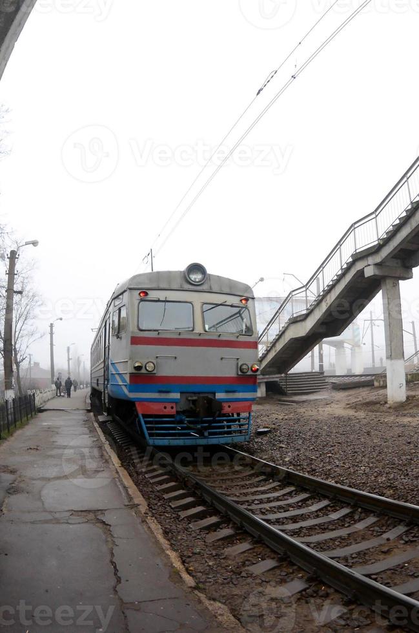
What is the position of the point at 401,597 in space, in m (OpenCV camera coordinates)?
(1.34, 1.96, 3.31)

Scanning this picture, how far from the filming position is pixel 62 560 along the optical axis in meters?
4.29

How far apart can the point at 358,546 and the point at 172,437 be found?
432 cm

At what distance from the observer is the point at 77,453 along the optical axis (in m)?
9.62

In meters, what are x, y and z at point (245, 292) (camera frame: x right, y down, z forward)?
(0.76, -0.50, 9.98)

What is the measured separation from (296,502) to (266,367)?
15.6 meters

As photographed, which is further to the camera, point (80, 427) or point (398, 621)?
point (80, 427)

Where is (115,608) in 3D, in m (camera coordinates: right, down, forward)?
(-0.68, 2.13, 3.45)

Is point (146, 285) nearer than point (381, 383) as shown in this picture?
Yes

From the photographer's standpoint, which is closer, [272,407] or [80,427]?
[80,427]

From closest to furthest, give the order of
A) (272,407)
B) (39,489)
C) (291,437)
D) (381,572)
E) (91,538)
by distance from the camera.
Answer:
(381,572) → (91,538) → (39,489) → (291,437) → (272,407)

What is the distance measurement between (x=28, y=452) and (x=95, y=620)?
7004 mm

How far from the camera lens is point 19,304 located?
3253cm

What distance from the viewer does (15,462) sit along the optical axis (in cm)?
848

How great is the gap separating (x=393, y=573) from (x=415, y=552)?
460 millimetres

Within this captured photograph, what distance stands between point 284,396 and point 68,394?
1994 cm

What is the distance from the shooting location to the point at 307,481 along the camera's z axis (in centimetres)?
674

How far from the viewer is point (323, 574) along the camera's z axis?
3.98m

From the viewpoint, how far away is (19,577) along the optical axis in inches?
154

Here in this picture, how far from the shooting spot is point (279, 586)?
13.2 feet

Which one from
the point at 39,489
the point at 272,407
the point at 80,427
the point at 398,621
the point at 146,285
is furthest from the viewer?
the point at 272,407

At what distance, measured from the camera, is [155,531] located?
5.02 metres

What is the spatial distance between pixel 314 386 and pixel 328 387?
958 mm
